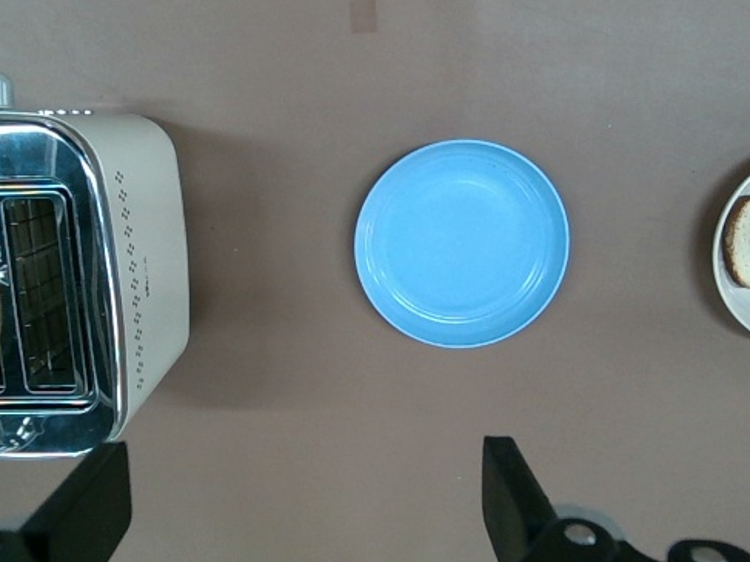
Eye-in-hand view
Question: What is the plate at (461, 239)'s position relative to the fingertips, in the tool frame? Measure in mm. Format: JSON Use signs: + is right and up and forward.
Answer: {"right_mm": 117, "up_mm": 15, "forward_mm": 407}

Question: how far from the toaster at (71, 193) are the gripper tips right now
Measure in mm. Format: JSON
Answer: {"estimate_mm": 298}

